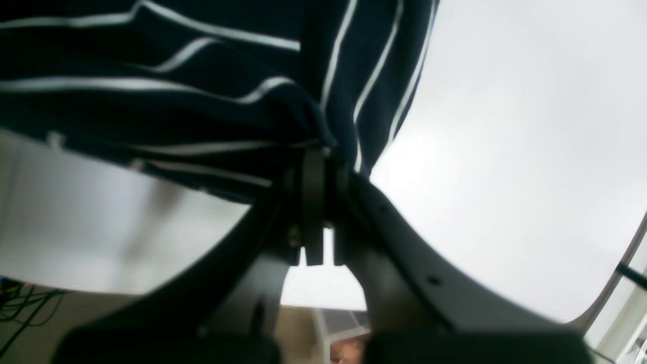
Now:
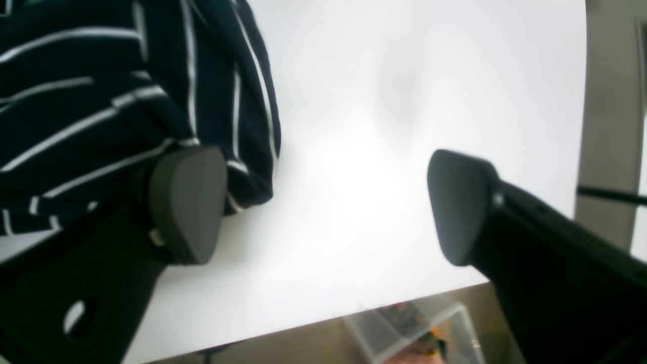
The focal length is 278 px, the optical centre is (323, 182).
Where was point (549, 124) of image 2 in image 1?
[631, 188]
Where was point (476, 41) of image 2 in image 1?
[618, 80]
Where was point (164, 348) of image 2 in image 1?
hidden
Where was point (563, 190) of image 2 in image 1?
[608, 254]
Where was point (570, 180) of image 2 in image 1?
[618, 247]
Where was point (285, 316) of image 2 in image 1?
[329, 296]
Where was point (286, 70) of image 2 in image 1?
[444, 35]
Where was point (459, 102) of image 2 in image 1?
[575, 137]
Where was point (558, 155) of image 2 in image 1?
[621, 221]
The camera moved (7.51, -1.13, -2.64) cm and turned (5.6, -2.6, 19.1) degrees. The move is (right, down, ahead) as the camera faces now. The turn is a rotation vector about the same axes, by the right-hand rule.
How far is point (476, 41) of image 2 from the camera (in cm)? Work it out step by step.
Same point in image 1: (618, 80)
Lens distortion: too large to triangulate
Depth by eye ≈ 24.7 cm
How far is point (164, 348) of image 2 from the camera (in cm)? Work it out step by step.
Same point in image 1: hidden, so can't triangulate
Depth by eye ≈ 19.7 cm
